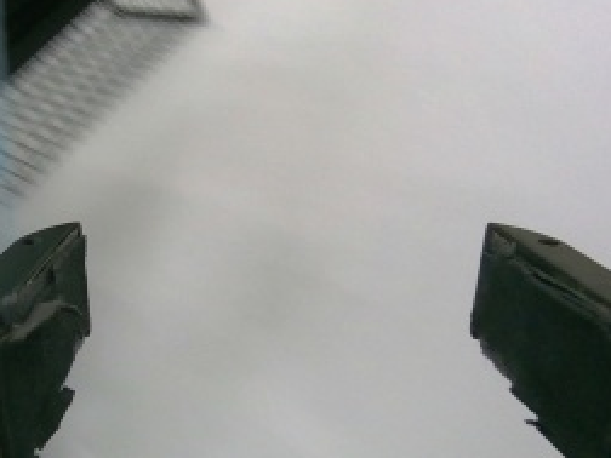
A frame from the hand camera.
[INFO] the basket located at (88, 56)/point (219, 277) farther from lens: The basket located at (88, 56).
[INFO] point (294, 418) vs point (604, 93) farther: Point (604, 93).
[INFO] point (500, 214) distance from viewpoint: 10.1 inches.
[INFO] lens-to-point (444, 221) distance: 10.3 inches.
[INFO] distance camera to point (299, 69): 14.6 inches.
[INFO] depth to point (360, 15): 15.4 inches.
